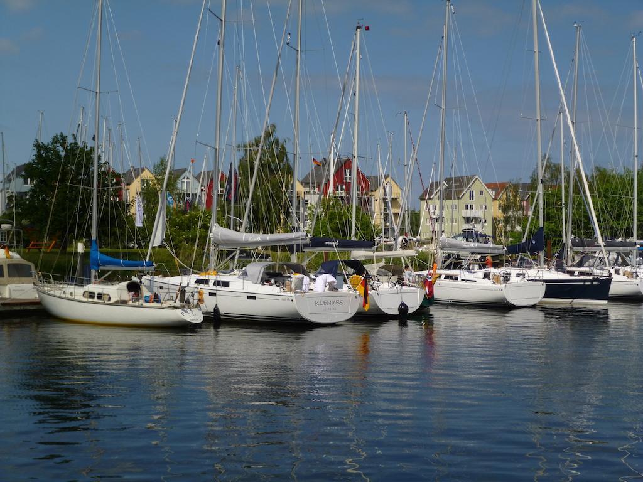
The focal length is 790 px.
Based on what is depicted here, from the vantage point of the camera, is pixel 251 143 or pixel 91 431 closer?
pixel 91 431

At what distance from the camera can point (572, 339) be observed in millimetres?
29500

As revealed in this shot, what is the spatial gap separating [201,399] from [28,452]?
15.6ft

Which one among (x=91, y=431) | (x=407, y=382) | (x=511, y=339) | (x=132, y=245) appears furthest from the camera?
(x=132, y=245)

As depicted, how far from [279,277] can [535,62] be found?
2357 cm

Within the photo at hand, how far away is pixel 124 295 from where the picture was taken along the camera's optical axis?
3167cm

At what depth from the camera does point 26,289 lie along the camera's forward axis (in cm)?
3628

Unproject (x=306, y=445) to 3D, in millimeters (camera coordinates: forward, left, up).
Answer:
(14469, 269, -3732)

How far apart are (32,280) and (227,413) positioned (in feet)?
75.6

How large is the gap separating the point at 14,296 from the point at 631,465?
29491mm

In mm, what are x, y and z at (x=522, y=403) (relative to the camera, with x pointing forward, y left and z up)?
(18047, -4569, -3685)

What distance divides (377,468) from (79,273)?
25.2m

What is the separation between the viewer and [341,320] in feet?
102

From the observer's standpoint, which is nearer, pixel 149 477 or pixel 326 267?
pixel 149 477

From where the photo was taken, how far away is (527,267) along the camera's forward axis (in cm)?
4709

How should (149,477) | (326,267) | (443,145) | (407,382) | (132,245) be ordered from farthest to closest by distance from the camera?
(132,245), (443,145), (326,267), (407,382), (149,477)

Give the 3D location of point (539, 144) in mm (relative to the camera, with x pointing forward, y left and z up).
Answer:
(45969, -12619, 5611)

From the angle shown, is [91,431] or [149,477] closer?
[149,477]

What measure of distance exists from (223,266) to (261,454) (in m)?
23.6

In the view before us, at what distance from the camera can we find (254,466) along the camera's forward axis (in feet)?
43.4

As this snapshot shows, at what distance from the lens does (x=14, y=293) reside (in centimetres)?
3591

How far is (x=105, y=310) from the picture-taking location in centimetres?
3095

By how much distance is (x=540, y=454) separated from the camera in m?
14.1
